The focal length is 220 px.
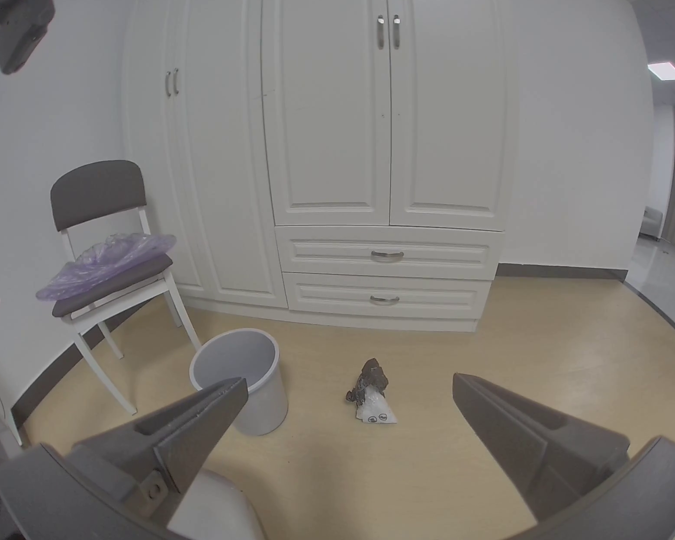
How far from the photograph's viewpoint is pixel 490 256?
2.194 feet

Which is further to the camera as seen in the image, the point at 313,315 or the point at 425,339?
the point at 313,315

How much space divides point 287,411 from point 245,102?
983mm

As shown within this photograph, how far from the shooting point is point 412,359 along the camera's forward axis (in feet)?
2.469

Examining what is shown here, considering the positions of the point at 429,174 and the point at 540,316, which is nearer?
the point at 429,174

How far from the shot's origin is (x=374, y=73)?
0.504 m

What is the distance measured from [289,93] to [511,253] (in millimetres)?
1421

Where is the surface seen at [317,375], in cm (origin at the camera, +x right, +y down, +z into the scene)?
(-6.8, 36.0, 71.9)

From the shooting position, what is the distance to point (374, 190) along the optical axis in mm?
663

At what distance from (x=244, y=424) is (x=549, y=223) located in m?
1.752

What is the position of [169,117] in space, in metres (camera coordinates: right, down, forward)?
(-0.670, -0.596, 0.646)

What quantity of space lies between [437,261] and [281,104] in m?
0.723

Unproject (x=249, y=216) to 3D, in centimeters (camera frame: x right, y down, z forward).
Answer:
(-32.4, -19.6, 78.1)

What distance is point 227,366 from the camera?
59.1 centimetres

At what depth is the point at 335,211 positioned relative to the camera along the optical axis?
2.342 ft

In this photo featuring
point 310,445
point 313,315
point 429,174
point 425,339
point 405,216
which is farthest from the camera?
point 313,315

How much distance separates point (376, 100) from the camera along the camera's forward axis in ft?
1.774

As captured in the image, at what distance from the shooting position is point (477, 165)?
0.563 m

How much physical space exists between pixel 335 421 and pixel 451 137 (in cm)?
88.4

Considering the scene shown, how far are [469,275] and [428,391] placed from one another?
0.417m

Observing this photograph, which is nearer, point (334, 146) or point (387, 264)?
point (334, 146)

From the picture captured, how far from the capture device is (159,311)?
1.074 metres

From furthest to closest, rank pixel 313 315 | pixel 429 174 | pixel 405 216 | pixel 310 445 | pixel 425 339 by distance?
pixel 313 315, pixel 425 339, pixel 405 216, pixel 429 174, pixel 310 445
